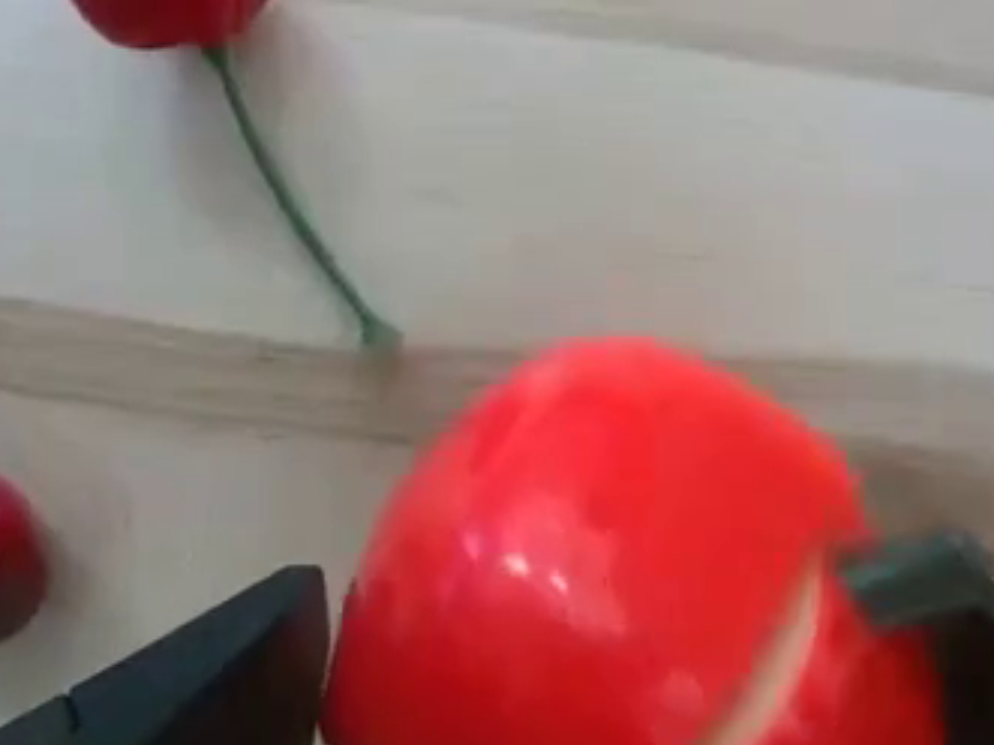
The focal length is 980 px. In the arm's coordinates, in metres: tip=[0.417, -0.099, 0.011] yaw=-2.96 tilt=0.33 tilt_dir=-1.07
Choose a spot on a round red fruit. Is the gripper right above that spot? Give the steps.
Round red fruit: pixel (620, 656)
Going straight down, the gripper lands at: (649, 604)
Error right in the image ≈ -0.003 m
Error up in the image ≈ 0.003 m
Image right, in the arm's axes = (cos(yaw), sin(yaw)) = (cos(-2.96), sin(-2.96)) = (-0.984, -0.181)
Image up, in the arm's axes = (-sin(yaw), cos(yaw)) = (0.181, -0.984)
Move = error right * image right + error up * image up = -0.003 * (-0.984, -0.181) + 0.003 * (0.181, -0.984) = (0.003, -0.002) m
New position = tip + move = (0.417, -0.099) + (0.003, -0.002) = (0.420, -0.101) m
Distance to move = sqrt(0.003^2 + (-0.002)^2) = 0.004 m
Lined up (within 0.02 m)? 0.004 < 0.02, so yes
